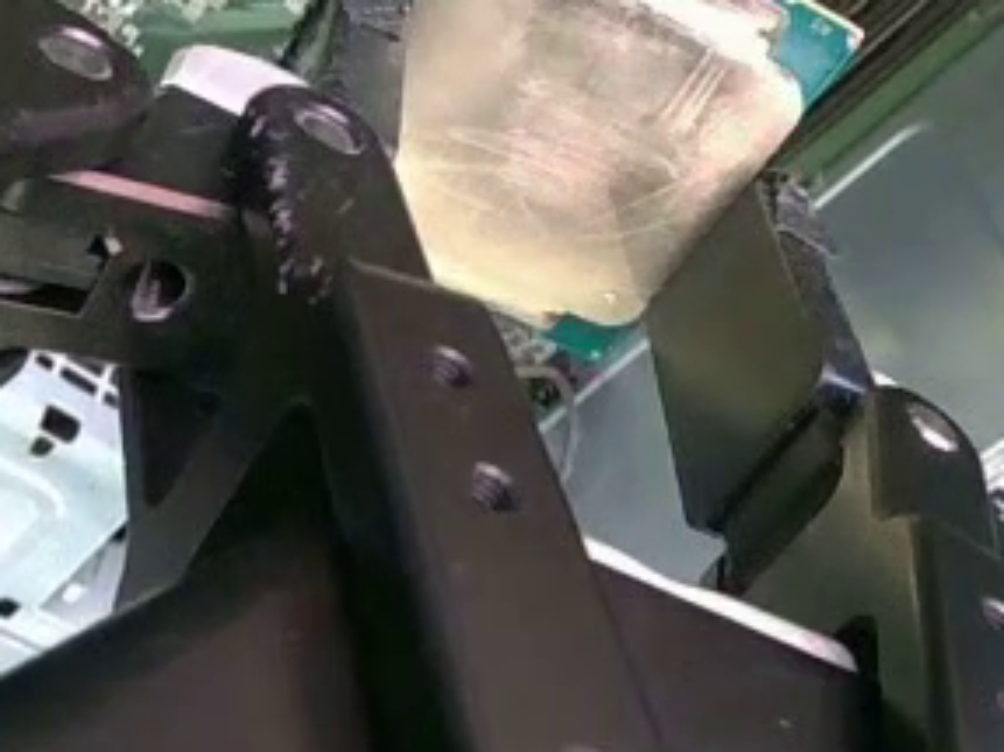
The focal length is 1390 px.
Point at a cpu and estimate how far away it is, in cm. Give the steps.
Pixel: (585, 99)
Edges: (408, 19), (730, 196)
Size in pixels = sqrt((730 - 408)**2 + (196 - 19)**2) = 367 px
Actual size ~ 4.0 cm
Distance = focal length * actual size / size in pixels = 1390 * 4.0 / 367 = 15.1 cm
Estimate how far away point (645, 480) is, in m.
0.321
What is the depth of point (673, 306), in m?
0.156
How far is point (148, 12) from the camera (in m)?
0.312
